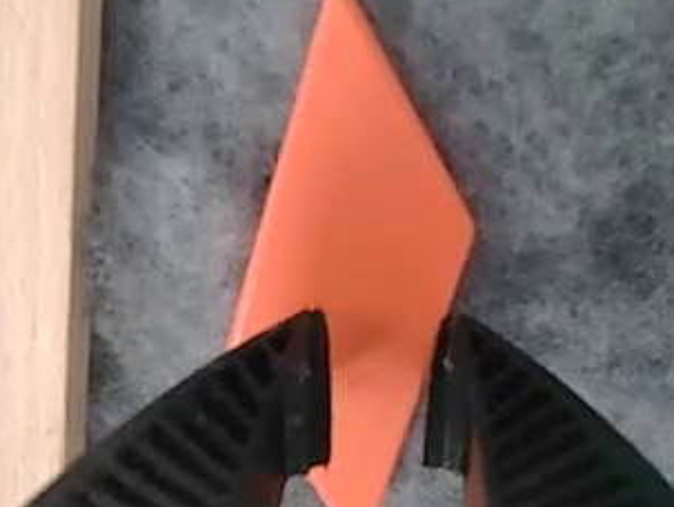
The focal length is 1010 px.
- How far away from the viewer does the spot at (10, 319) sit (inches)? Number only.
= 5.2
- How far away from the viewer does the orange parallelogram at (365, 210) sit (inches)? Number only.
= 5.0
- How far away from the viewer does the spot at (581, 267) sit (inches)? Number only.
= 5.3
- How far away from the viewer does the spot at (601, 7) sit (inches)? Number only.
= 4.8
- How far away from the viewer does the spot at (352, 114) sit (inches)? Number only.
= 4.8
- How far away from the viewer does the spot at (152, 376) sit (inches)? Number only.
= 5.7
